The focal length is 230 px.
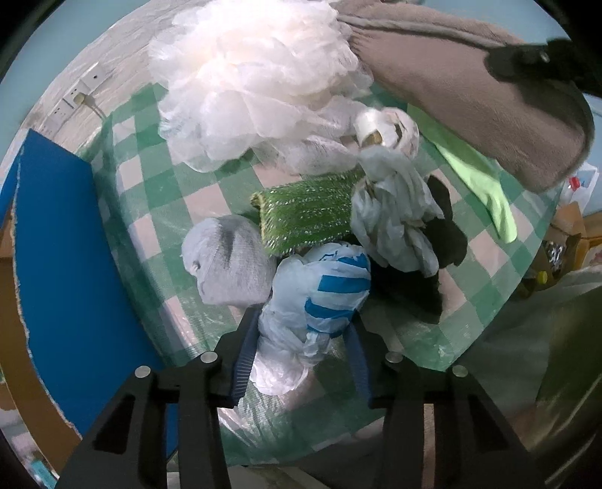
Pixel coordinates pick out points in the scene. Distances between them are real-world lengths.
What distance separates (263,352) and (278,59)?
16.0 centimetres

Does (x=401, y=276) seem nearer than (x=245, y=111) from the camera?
No

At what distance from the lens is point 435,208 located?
0.127 m

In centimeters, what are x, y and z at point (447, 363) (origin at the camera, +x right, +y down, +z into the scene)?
(12.3, 9.2, 14.8)

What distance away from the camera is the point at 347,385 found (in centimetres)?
14.3

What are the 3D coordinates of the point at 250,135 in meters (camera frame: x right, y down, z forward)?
(-0.028, -0.068, 0.119)

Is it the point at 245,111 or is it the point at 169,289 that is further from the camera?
the point at 169,289

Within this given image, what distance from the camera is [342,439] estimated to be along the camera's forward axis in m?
0.136

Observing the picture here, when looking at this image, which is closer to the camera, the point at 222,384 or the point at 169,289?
the point at 222,384

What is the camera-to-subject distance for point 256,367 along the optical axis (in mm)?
113

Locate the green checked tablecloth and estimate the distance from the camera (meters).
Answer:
(143, 196), 0.162 meters

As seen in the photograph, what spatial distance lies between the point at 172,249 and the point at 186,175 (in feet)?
0.213

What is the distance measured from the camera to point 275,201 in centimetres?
11.8

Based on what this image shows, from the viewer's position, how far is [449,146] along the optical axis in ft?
0.584

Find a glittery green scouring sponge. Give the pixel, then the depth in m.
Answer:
[305, 213], 0.123 m

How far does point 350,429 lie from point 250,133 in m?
0.216

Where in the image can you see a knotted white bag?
(391,211)

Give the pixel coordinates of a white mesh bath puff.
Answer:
[256,75]

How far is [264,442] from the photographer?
13.3 cm

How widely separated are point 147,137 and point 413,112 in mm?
277

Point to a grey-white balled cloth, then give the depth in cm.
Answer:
(230, 260), 11.8 cm

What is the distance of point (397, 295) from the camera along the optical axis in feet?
0.507
